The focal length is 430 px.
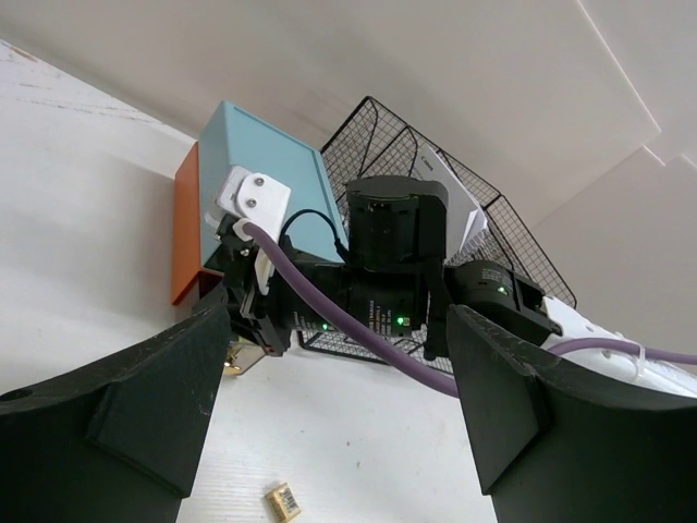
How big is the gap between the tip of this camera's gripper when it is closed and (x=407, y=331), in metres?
0.163

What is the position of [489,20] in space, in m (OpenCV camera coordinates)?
(0.222, -0.397, 0.678)

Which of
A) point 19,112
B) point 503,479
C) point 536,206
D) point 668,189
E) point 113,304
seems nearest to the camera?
point 503,479

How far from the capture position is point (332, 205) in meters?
0.566

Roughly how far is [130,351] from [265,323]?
0.695ft

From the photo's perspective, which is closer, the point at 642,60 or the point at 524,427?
the point at 524,427

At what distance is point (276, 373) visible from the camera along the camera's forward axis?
52.7cm

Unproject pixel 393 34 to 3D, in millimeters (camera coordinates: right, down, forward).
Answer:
(66, -368, 667)

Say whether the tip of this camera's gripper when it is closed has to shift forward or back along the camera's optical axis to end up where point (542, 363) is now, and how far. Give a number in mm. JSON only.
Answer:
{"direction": "back", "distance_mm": 59}

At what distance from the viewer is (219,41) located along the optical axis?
2.067 ft

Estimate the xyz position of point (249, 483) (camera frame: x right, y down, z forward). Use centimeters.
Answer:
(-10.1, 21.4, 42.1)

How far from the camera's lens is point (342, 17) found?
25.02 inches

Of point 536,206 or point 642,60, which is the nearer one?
point 642,60

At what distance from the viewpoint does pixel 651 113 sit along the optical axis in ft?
2.872

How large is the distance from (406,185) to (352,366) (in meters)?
0.398

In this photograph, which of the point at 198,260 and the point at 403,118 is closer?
the point at 198,260

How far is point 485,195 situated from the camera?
96.4cm

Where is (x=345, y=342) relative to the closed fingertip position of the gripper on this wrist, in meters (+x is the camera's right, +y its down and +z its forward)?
(-0.003, 0.097, 0.495)

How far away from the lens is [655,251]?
855mm

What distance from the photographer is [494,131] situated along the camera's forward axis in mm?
841

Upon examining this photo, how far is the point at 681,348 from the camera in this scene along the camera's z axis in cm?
77.3

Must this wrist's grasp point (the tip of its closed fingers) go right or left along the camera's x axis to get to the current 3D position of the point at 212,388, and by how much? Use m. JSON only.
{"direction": "left", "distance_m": 0.037}

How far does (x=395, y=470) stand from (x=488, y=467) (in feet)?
1.663

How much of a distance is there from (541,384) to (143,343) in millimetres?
92

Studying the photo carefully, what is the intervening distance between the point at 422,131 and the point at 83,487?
817 mm

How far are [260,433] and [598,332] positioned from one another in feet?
1.136

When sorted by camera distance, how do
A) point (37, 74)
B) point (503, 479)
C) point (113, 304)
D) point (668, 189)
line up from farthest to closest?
point (668, 189) > point (37, 74) > point (113, 304) > point (503, 479)
